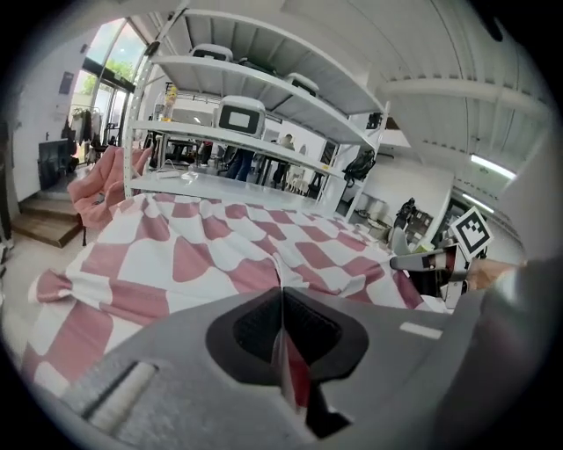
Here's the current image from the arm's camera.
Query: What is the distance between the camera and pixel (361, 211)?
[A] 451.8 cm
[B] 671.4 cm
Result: [A] 451.8 cm
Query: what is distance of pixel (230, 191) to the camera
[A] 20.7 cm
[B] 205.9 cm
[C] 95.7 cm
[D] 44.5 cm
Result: [C] 95.7 cm
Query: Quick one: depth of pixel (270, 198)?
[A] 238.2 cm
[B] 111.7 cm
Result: [B] 111.7 cm
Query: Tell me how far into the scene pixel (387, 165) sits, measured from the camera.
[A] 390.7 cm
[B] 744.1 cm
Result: [A] 390.7 cm
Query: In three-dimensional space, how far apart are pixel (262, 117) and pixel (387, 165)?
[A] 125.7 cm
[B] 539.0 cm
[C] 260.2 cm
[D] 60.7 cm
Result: [B] 539.0 cm
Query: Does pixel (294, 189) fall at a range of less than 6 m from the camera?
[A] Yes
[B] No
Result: [A] Yes
